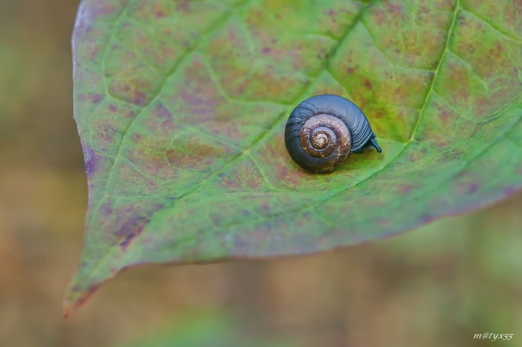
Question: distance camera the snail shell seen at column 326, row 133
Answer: About 137 millimetres.

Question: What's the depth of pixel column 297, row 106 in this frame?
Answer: About 126 millimetres.

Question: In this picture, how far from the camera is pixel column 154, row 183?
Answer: Roughly 112 millimetres.

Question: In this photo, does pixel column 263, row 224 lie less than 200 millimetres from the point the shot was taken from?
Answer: Yes

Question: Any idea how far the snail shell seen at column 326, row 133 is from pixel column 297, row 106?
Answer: 13 millimetres

